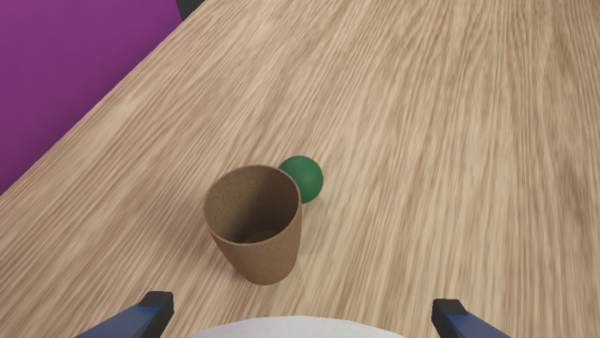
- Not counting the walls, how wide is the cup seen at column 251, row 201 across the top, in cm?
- 6.4 cm
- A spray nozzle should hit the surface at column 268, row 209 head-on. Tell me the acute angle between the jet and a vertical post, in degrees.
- 82 deg
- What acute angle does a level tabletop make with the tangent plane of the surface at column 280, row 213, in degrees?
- 82 deg
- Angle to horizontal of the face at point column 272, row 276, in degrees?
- 81 deg
